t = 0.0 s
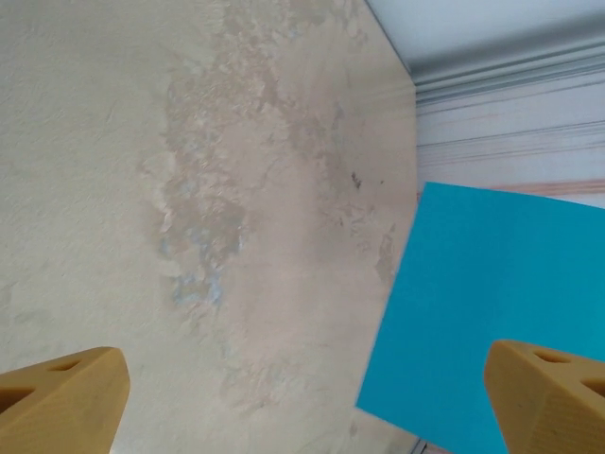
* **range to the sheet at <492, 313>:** 10.0 inches
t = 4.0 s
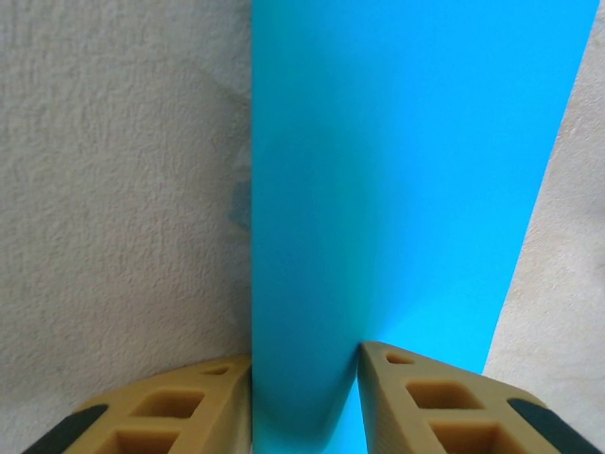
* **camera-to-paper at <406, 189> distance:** 3.2 inches
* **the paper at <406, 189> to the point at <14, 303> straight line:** 3.1 inches
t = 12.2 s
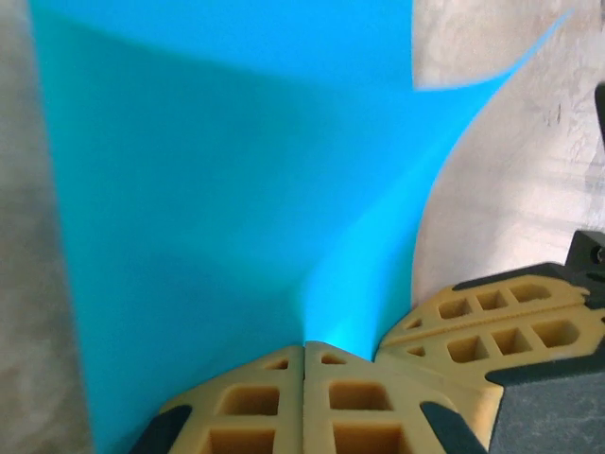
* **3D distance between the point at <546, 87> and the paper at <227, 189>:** 7.3 inches
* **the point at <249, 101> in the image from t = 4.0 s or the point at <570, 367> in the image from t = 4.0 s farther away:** the point at <570, 367> in the image from t = 4.0 s
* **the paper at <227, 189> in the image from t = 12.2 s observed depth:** 2.6 inches
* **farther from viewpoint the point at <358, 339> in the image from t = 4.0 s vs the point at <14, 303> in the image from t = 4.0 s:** the point at <358, 339> in the image from t = 4.0 s
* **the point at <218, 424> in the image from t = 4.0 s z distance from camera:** 2.4 inches
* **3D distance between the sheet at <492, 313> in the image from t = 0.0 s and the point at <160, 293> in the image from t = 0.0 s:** 8.7 inches
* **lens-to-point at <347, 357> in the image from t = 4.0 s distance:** 3.5 inches
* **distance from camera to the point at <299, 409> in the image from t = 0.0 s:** 13.6 inches
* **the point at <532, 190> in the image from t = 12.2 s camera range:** 8.0 inches
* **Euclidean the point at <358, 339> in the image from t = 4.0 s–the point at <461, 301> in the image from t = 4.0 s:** 1.5 inches
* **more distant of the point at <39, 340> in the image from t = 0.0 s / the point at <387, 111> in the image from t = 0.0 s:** the point at <387, 111> in the image from t = 0.0 s
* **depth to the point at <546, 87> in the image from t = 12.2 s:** 7.0 inches
